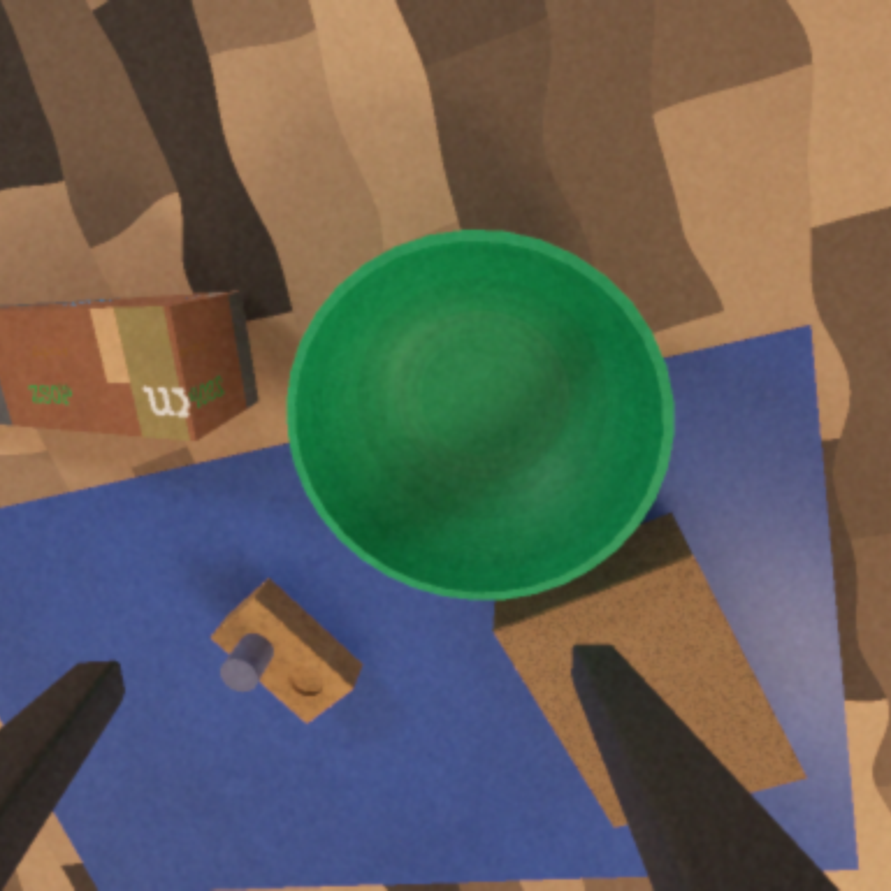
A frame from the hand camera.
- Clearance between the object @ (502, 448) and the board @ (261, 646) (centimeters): 8cm
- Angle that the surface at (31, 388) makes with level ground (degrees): 14 degrees
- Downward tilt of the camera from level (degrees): 69 degrees
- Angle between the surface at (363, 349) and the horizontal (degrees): 53 degrees
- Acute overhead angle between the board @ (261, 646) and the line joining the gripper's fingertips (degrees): 46 degrees
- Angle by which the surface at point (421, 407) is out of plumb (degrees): 86 degrees
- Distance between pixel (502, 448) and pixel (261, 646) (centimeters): 14cm
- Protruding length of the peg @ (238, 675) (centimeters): 2cm
